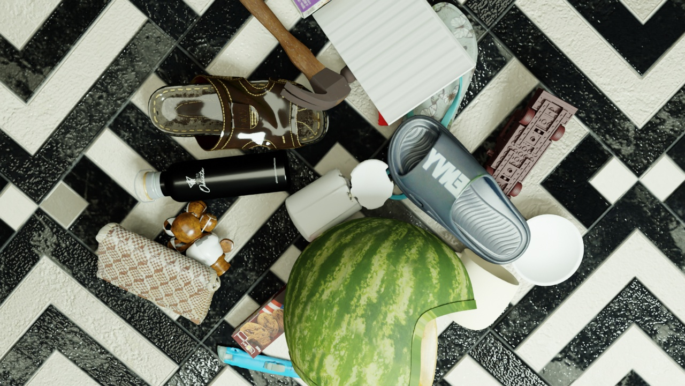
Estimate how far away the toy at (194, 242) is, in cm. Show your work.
Opposite edges: (179, 214), (223, 274)
True size across the line of sight ≈ 11.3 cm
Size in pixels = sqrt((223 - 179)^2 + (274 - 214)^2) = 74 px
Focal length ≈ 490 px
Distance from the camera = focal length * true size / size in pixels = 490 * 11.3 / 74 = 74.8 cm
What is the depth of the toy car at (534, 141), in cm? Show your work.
Opposite edges: (560, 99), (497, 183)
True size across the line of sight ≈ 15.6 cm
Size in pixels = sqrt((560 - 497)^2 + (183 - 99)^2) = 105 px
Distance from the camera = focal length * true size / size in pixels = 490 * 15.6 / 105 = 72.8 cm
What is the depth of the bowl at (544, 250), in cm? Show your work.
Opposite edges: (512, 263), (580, 262)
True size across the line of sight ≈ 10.7 cm
Size in pixels = sqrt((580 - 512)^2 + (263 - 262)^2) = 68 px
Distance from the camera = focal length * true size / size in pixels = 490 * 10.7 / 68 = 77.1 cm
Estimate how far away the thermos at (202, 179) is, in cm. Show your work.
Opposite edges: (134, 187), (289, 170)
True size across the line of sight ≈ 23.3 cm
Size in pixels = sqrt((289 - 134)^2 + (187 - 170)^2) = 156 px
Distance from the camera = focal length * true size / size in pixels = 490 * 23.3 / 156 = 73.2 cm
